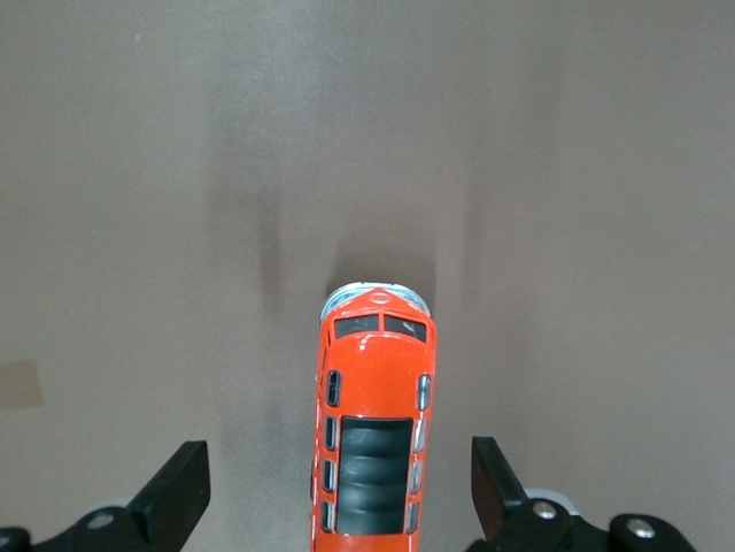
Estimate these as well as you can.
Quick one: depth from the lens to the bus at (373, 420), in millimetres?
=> Estimated at 162 mm.
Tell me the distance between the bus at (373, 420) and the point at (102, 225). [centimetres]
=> Roughly 14.5 cm in a straight line.
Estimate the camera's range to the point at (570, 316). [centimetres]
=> I'd say 21.9 cm.
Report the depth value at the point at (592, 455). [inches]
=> Depth: 9.2 in.
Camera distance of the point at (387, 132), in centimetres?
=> That's 19.8 cm.
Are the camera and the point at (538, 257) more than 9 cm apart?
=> yes
